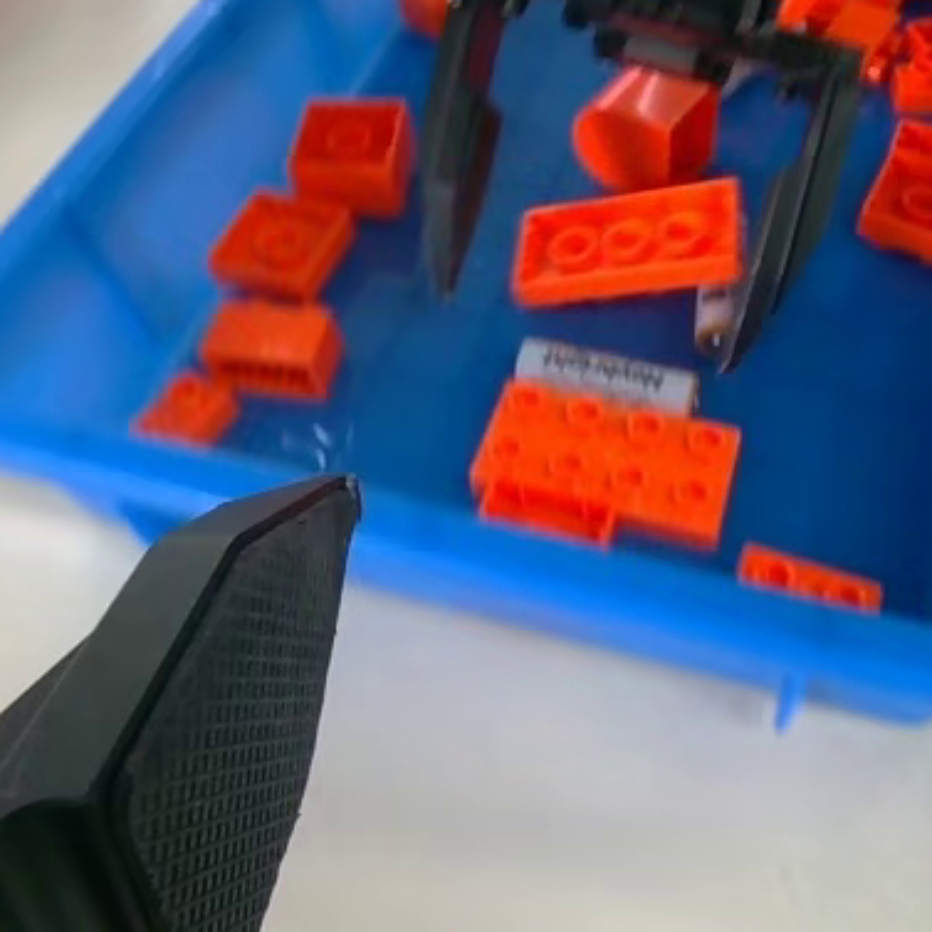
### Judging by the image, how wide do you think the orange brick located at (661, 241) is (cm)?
Something like 2.7 cm.

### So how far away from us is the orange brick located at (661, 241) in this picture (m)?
Estimated at 0.255 m.

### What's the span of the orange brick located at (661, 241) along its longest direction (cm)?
It measures roughly 5.9 cm.

